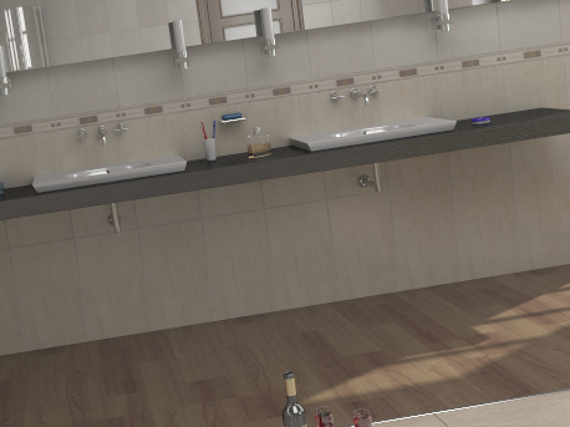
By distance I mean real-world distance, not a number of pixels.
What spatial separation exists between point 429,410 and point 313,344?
102 centimetres

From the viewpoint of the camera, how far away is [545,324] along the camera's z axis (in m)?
4.59

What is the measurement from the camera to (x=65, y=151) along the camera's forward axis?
5.02 metres

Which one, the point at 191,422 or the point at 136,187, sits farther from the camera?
the point at 136,187

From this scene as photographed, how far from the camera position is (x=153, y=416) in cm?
397

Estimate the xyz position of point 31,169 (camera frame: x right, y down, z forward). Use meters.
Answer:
(-1.16, -0.20, 5.00)

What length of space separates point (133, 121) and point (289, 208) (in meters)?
0.85

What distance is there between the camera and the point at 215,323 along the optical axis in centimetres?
523

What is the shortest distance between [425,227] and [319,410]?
217cm

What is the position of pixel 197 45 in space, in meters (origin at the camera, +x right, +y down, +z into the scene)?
(-0.40, -0.77, 5.08)

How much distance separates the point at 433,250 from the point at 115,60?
1781mm

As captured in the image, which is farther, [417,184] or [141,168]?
[417,184]

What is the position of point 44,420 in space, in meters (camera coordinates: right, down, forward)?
(-0.90, 0.78, 4.06)

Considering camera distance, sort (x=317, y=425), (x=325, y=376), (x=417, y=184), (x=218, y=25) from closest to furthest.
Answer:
1. (x=317, y=425)
2. (x=325, y=376)
3. (x=218, y=25)
4. (x=417, y=184)

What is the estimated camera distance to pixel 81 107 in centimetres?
501

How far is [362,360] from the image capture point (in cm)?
438

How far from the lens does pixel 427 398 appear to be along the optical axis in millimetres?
3851

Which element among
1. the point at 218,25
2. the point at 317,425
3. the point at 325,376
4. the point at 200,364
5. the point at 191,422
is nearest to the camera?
the point at 317,425

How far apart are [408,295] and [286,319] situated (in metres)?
0.61

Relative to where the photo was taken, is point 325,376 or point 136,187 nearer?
point 325,376

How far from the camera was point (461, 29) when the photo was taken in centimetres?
532

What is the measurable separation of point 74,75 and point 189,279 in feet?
3.60

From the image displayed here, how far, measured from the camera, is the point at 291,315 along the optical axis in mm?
5208
